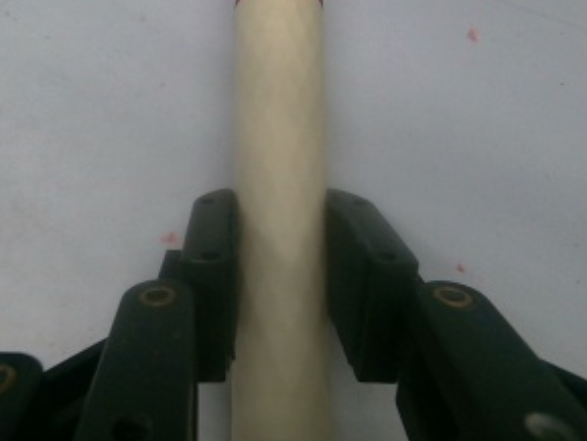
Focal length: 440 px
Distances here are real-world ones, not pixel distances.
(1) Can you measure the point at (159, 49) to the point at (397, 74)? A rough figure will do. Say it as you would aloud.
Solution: Seventy-two millimetres.
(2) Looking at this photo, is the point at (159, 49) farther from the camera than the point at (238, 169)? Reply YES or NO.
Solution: YES.
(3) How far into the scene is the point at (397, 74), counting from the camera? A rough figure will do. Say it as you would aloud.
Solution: One hundred thirty-five millimetres.
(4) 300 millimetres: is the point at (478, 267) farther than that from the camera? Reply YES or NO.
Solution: NO.
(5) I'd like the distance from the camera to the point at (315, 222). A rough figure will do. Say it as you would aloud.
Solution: Ninety-one millimetres.
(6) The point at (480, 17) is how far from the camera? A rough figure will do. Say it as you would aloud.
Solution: One hundred forty-four millimetres.
